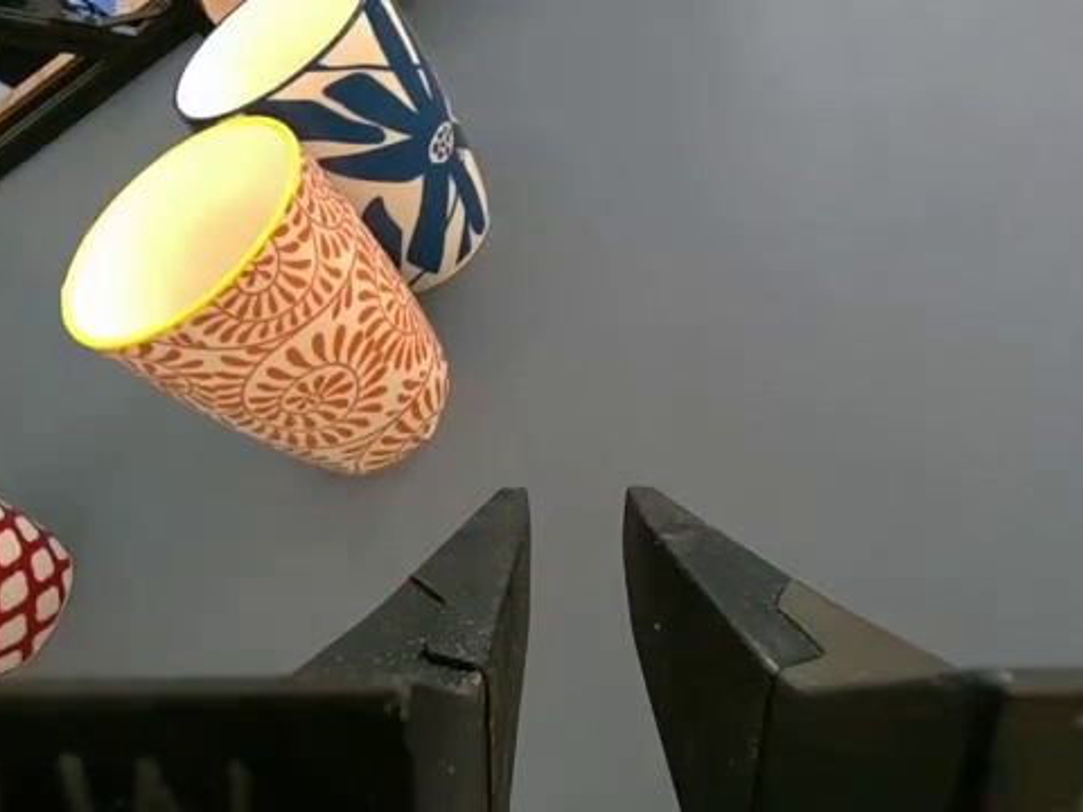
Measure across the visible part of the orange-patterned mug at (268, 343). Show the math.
Physical size ≈ 13.0 cm
Edge pixels: (136, 179), (371, 470)
Size in pixels = √((371 - 136)² + (470 - 179)²) = 374 px
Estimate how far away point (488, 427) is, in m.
0.272
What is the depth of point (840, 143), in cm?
26.9
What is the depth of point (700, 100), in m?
0.309
